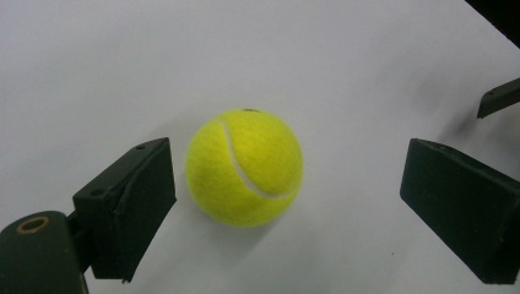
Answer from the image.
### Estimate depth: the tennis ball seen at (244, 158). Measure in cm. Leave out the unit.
12.5

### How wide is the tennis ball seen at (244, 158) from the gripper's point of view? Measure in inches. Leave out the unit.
2.4

